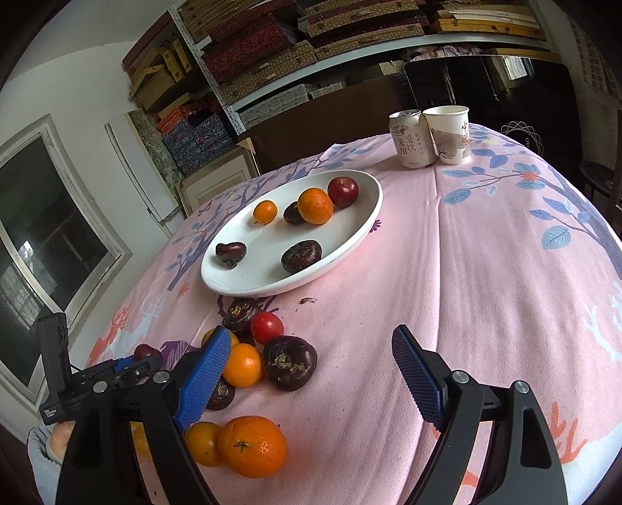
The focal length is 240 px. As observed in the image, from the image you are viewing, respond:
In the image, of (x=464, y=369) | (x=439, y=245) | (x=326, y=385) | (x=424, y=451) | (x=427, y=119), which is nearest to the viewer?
(x=424, y=451)

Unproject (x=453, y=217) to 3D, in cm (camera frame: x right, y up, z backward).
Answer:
(14.9, 5.0, -21.8)

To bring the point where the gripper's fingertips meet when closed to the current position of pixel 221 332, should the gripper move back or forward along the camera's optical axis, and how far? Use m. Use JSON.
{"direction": "back", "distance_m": 0.024}

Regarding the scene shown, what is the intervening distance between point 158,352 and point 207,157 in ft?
4.775

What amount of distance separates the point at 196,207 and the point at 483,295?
1.593 meters

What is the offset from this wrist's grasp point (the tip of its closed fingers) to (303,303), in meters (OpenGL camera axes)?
(-0.010, -0.001, -0.097)

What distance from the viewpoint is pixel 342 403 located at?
0.140m

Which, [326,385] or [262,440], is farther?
[326,385]

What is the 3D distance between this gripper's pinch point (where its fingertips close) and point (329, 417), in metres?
0.066

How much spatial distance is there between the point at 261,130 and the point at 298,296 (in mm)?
1172

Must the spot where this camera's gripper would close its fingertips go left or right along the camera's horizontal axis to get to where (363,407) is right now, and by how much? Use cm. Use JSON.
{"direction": "right", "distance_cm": 3.2}

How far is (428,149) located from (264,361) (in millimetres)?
360

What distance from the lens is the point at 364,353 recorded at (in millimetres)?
164

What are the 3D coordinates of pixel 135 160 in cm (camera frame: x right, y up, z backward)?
(-113.3, 67.0, -111.1)

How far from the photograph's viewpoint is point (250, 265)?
0.997 feet

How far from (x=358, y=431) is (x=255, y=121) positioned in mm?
1377

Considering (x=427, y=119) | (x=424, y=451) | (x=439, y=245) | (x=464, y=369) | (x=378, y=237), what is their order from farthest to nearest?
1. (x=427, y=119)
2. (x=378, y=237)
3. (x=439, y=245)
4. (x=464, y=369)
5. (x=424, y=451)

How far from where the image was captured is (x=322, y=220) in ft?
0.959

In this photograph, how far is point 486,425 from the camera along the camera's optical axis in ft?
0.279

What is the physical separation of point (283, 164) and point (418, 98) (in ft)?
2.500

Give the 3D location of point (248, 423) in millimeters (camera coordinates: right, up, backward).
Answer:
(-39, -98, -121)

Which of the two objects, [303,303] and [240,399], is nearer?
[240,399]

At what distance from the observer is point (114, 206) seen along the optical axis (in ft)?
3.358

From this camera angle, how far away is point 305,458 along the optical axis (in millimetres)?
117

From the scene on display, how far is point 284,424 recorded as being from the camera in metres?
0.144

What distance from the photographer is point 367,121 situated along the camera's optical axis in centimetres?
95.2

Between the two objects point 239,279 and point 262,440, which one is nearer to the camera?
point 262,440
